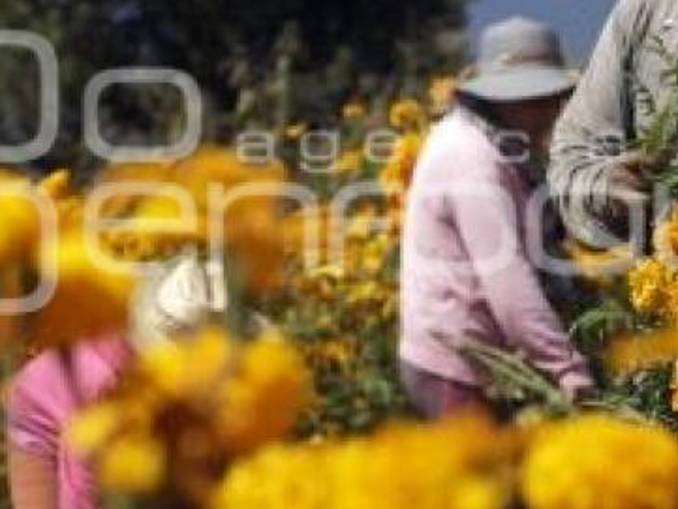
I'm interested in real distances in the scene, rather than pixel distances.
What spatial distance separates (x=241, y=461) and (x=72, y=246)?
21 cm

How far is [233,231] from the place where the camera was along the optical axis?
163 centimetres

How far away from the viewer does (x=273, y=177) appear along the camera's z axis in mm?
1766

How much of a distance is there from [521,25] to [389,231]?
1409 mm

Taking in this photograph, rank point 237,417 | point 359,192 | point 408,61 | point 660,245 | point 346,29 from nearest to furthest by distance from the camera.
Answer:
1. point 237,417
2. point 660,245
3. point 359,192
4. point 408,61
5. point 346,29

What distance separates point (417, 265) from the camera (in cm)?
601

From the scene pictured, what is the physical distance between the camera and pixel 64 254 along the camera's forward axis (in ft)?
5.16

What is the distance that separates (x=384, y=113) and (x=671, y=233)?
649 cm

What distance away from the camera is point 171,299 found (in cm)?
386

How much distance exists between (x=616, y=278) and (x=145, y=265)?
0.95 metres

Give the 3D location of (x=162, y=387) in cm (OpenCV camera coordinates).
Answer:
(-10, 7, 148)

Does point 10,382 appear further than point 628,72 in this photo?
No

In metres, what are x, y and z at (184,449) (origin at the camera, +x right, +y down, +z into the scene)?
(-0.09, 0.11, 1.48)

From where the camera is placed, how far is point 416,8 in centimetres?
3622

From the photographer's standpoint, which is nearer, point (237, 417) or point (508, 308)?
point (237, 417)

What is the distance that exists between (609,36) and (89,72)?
94.4 ft

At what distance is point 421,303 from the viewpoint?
19.7 ft

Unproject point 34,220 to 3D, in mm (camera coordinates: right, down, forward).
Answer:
(-179, -20, 1556)

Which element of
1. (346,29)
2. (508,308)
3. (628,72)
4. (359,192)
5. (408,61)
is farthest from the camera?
(346,29)

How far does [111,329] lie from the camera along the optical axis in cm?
156

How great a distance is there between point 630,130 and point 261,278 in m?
1.99

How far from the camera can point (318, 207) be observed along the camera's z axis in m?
7.80

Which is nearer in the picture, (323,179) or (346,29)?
(323,179)
